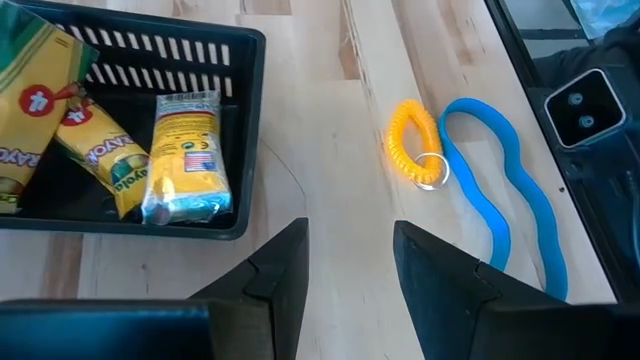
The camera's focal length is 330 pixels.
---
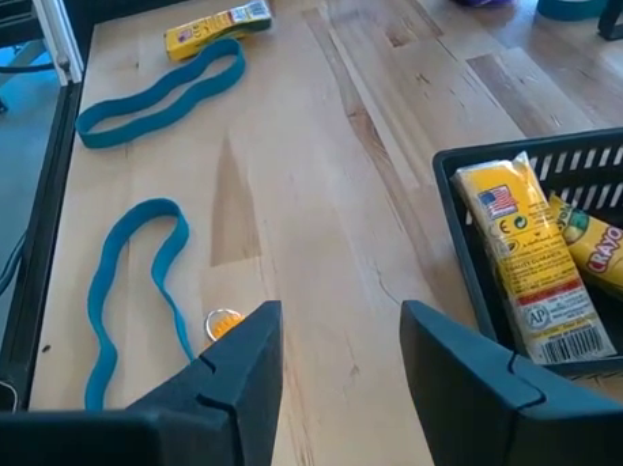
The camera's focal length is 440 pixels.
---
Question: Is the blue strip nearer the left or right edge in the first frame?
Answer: Right.

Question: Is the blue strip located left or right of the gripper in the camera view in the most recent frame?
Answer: Left.

